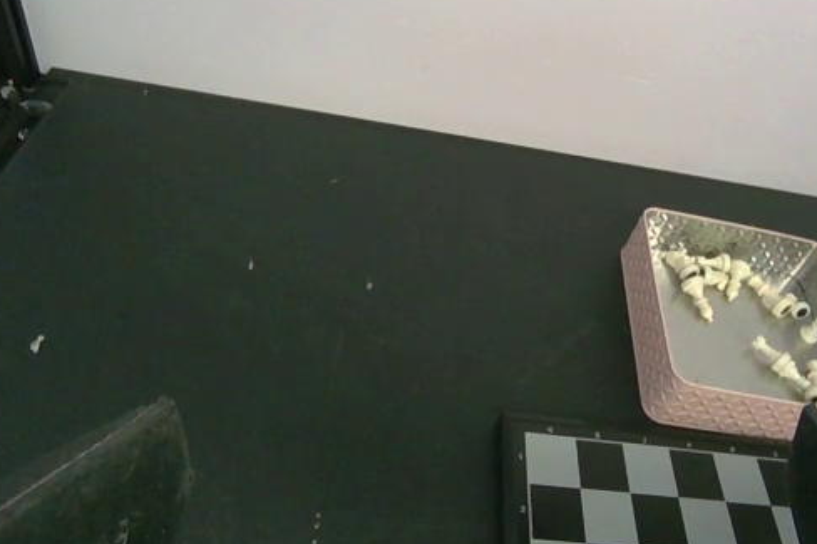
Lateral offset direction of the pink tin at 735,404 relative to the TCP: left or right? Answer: right
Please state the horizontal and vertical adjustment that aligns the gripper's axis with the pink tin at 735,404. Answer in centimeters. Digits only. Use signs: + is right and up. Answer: [16, -23]
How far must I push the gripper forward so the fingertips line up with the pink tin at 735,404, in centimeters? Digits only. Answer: 27
